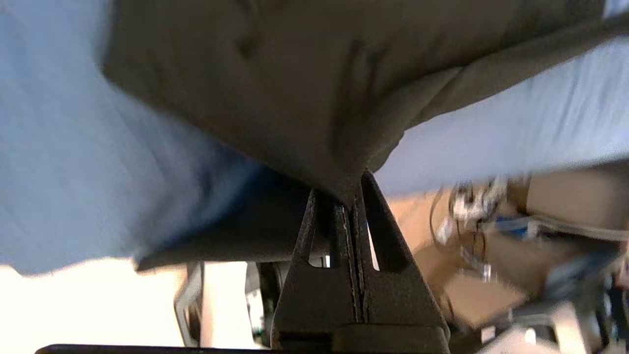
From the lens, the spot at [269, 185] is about twenty-six centimetres away.
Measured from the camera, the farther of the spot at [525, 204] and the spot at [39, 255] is the spot at [525, 204].
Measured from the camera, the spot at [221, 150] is twenty-five centimetres away.
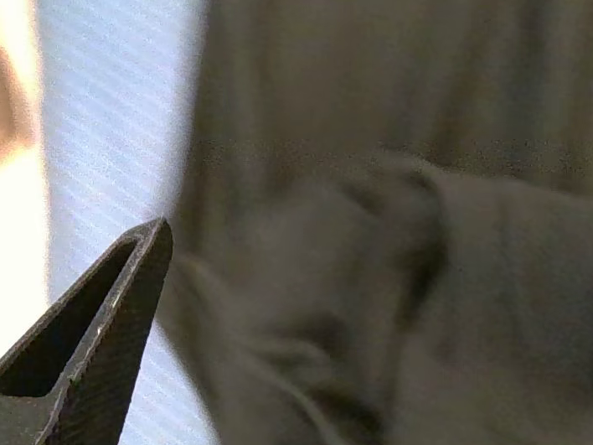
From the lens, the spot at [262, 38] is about twenty-one centimetres away.
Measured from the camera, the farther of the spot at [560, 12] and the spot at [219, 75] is the spot at [219, 75].
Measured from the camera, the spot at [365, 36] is twenty centimetres away.
